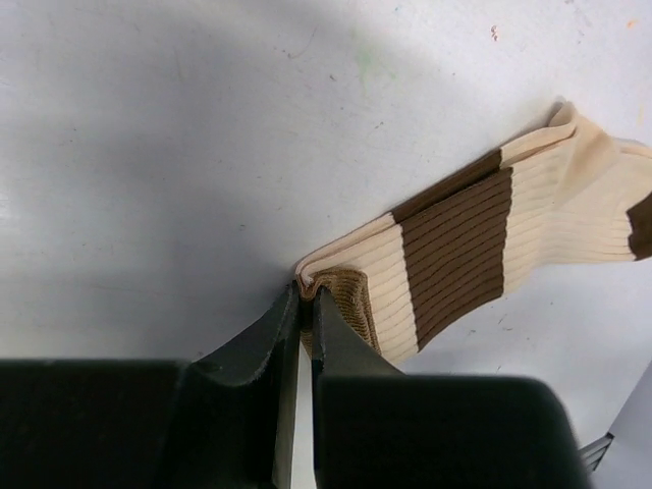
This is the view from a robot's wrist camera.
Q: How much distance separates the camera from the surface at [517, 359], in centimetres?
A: 30.1 cm.
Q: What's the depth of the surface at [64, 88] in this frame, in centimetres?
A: 9.1 cm.
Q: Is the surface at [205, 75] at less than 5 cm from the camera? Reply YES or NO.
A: NO.
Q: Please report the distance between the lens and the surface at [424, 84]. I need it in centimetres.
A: 14.8 cm.
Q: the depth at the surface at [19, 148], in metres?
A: 0.091 m.
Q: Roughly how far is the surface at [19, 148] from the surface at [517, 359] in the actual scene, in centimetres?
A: 32.1 cm.
